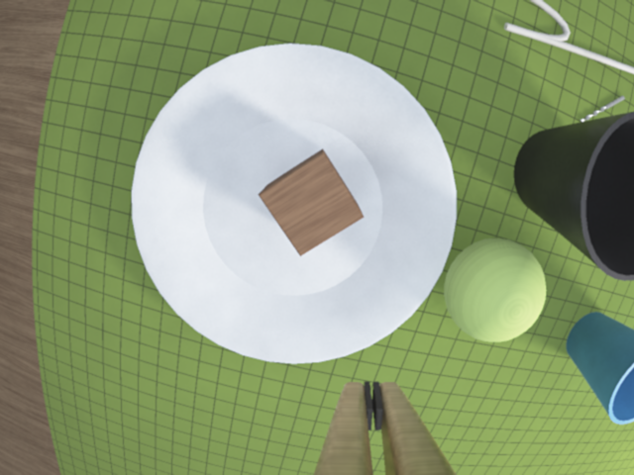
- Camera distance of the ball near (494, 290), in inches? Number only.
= 8.0
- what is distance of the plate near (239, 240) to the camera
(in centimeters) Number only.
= 25.6
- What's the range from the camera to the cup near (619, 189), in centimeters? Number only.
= 20.7
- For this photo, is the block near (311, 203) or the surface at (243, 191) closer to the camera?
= block near (311, 203)
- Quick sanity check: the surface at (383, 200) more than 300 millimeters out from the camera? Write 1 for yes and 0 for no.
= 0
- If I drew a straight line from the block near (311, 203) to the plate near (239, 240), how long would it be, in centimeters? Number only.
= 7.1
